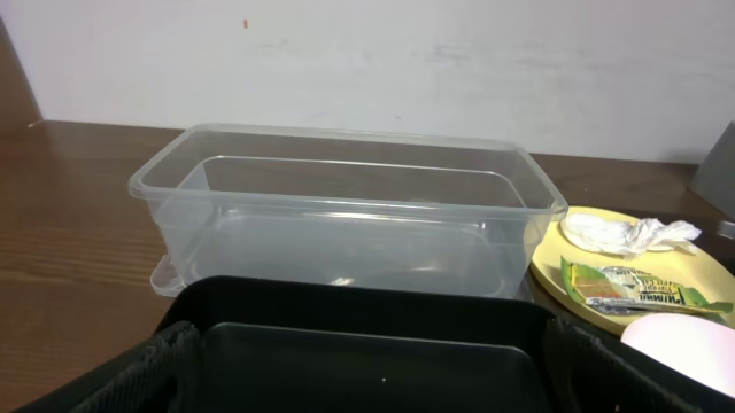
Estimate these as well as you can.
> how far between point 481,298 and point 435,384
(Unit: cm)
About 6.8 cm
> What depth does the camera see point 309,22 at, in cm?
About 51.2 cm
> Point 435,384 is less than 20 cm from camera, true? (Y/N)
N
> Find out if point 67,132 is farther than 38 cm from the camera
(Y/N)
Y
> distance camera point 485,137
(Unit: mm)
About 608 mm
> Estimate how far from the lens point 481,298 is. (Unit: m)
About 0.270 m
